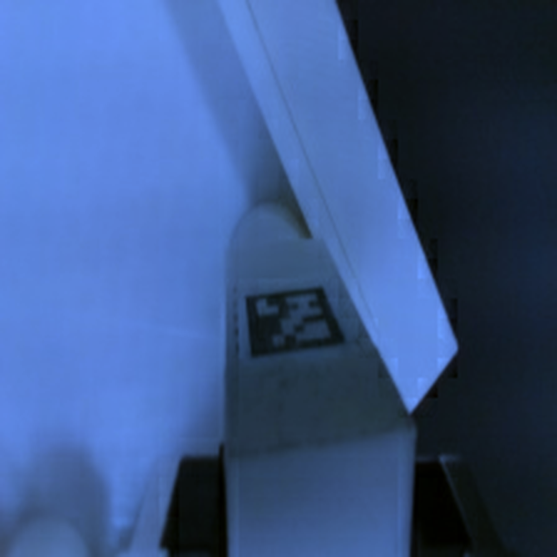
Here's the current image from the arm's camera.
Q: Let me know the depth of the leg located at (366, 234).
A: 4.8in
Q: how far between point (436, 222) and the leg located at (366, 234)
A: 1.9in
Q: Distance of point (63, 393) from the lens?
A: 5.9in
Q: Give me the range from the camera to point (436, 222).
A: 6.1in
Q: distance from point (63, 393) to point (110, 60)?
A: 2.9in
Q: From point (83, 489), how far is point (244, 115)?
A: 4.1in
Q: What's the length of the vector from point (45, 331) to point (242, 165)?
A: 3.2in
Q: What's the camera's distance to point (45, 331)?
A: 5.7in
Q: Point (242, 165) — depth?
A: 5.6in
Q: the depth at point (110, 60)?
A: 5.2in
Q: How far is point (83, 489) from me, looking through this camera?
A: 6.2in
